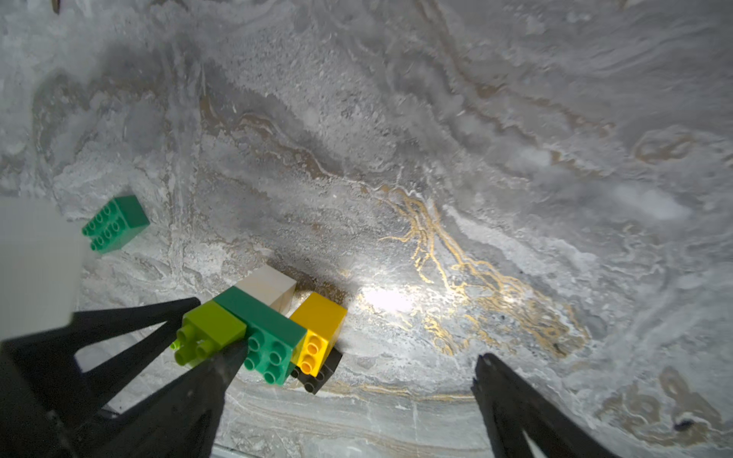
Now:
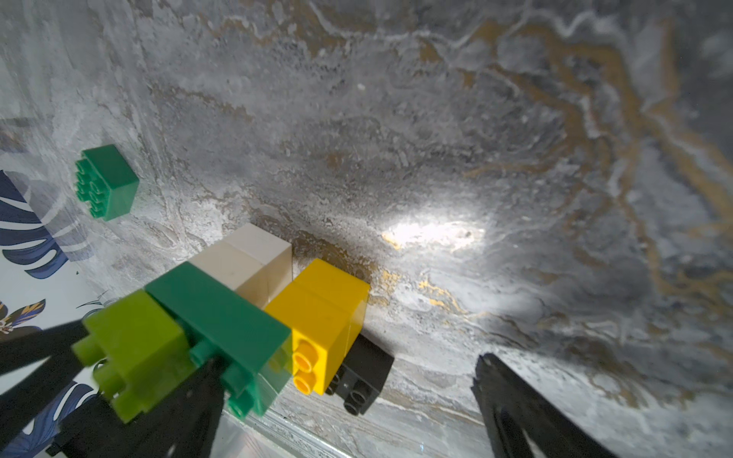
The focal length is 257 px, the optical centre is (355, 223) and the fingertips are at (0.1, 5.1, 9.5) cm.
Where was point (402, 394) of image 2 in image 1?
[342, 382]
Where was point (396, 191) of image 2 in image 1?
[347, 245]
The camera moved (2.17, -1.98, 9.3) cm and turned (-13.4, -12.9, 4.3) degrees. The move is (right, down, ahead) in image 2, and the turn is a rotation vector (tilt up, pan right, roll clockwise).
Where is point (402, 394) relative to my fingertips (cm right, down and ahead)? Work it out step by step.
Match in image 1: (342, 382)
Lens distortion: small
With the camera's turn undone = (342, 382) rotated by (13.4, 12.9, -4.3) degrees = (408, 308)
Shift in y = 308 - 394 = -86 px
Pixels from centre = 308 - 223 = 85 px
Depth = (focal length * move down - pixels from centre * move ahead) / shift = (257 * (-1.98) - 85 * 9.3) / (-86) = (-508.86 - 790.5) / (-86) = -1299.36 / (-86) = 15.1 cm
Right of the camera ~ 2.8 cm
Down from the camera ~ 9.4 cm
From the fingertips = (right, down, depth) - fingertips = (2.8, 9.4, 15.1) - (0.1, 5.1, 9.5) = (2.7, 4.3, 5.6) cm
Between the fingers? no
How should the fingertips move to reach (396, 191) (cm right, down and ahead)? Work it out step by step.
Match in image 1: (347, 245)
Lens distortion: small
With the camera's turn undone = (347, 245) rotated by (13.4, 12.9, -4.3) degrees = (405, 183)
Shift in x = 405 - 396 = 9 px, too small to triangulate
Depth ~ 9.6 cm
Right of the camera = (x - centre x) * depth / focal length = (396 - 355) * 9.6 / 257 = 1.5 cm
Down from the camera = (y - centre y) * depth / focal length = (191 - 223) * 9.6 / 257 = -1.2 cm
From the fingertips = (right, down, depth) - fingertips = (1.5, -1.2, 9.6) - (0.1, 5.1, 9.5) = (1.4, -6.3, 0.1) cm
Between the fingers? no
